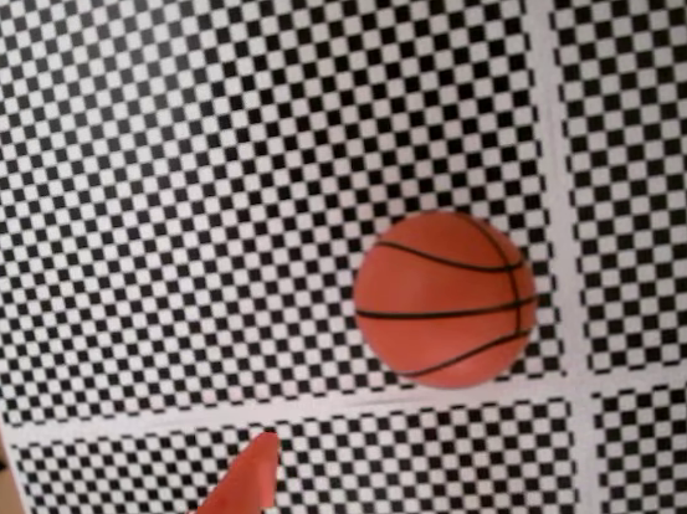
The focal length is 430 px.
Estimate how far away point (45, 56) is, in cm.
19.8
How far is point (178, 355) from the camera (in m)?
0.215
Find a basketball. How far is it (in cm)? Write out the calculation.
Location: (444, 297)
Opposite edges: (354, 299), (536, 299)
Span in pixels = 536 − 354 = 182 px
True span ≈ 5.8 cm
Distance from the camera = focal length × true span ÷ span in pixels = 430 × 5.8 ÷ 182 = 13.7 cm
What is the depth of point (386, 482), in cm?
21.1
